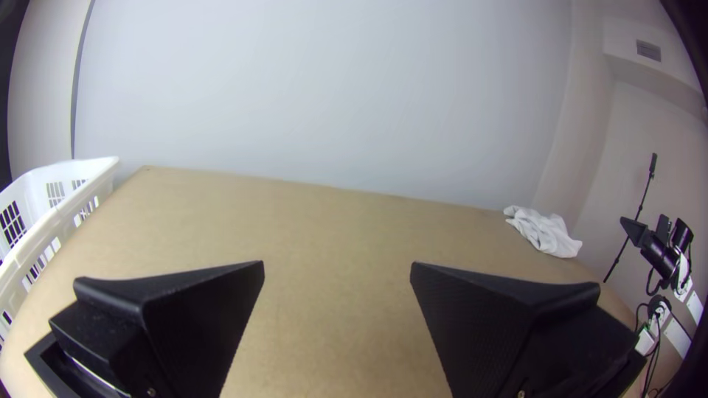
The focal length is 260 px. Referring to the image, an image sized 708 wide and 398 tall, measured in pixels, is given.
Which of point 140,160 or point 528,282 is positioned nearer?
point 528,282

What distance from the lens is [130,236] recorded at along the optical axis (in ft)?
0.799

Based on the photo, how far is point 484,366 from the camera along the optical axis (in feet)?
0.170

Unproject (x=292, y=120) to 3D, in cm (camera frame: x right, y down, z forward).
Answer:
(-10.7, -20.4, 59.3)

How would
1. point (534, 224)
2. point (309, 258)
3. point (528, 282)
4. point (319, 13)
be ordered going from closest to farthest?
point (528, 282) → point (309, 258) → point (319, 13) → point (534, 224)

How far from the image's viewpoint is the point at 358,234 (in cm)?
40.2

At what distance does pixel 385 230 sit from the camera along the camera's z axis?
17.32 inches

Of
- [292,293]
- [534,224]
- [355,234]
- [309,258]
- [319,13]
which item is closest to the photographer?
[292,293]

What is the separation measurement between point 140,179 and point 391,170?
2.089 feet

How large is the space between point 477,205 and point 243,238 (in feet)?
2.877

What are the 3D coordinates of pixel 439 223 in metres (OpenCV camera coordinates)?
(0.230, 0.044, 0.530)

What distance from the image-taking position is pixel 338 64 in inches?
21.85

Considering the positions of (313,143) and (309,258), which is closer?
(309,258)

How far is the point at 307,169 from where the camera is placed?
2.168ft

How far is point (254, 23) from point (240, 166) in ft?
1.187

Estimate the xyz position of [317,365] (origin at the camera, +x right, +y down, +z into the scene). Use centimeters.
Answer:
(-1.5, 13.3, 17.9)

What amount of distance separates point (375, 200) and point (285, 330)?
401 millimetres

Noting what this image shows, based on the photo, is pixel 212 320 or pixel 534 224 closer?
pixel 212 320

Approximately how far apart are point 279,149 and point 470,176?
649 millimetres

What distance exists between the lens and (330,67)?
0.554 m

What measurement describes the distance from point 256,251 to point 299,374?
16.8 centimetres

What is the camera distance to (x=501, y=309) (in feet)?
0.164

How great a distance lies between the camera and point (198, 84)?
0.494 meters
